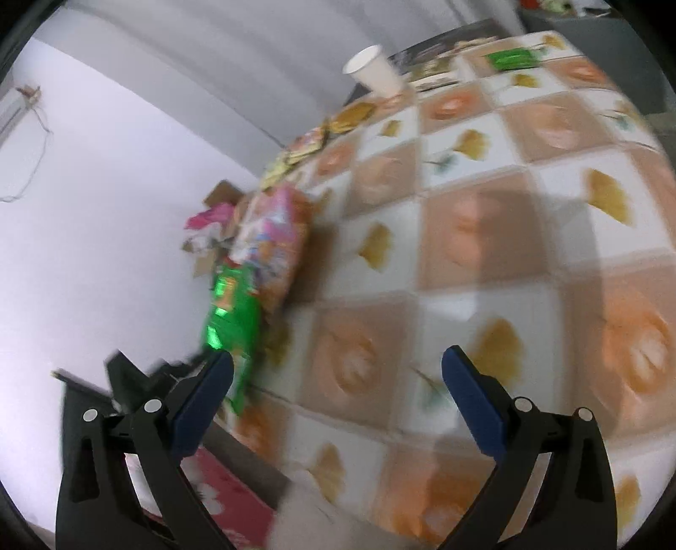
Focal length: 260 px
Question: Has the paper cup at 376,72 got more than 100 millimetres of space between it and the camera? Write 1 for yes and 0 for no.
Answer: 1

Question: Depth to the point at 481,188, please. Roughly is fine.
Answer: 173 millimetres

Question: What's the range from the camera to the point at 219,245? Roughly is fine.
Answer: 1158 millimetres

Question: The point at 397,231 or the point at 392,413: which one is nearer the camera?
Answer: The point at 392,413

Question: How much farther from the viewer is the point at 306,421 than the point at 548,248? Roughly is fine.
Answer: 70 millimetres

Question: What's the distance to the point at 427,81 from the camera position? Roughly is fine.
Answer: 274 millimetres

Question: How far does the paper cup at 376,72 sit from the point at 481,188? Roughly is fine.
Answer: 283 millimetres

